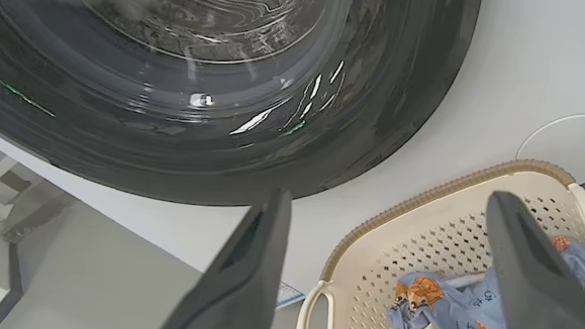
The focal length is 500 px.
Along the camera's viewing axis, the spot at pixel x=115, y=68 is 19.3 in out.
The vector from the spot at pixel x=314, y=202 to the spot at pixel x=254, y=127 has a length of 5.3 in.
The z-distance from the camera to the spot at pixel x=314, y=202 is 22.3 in.
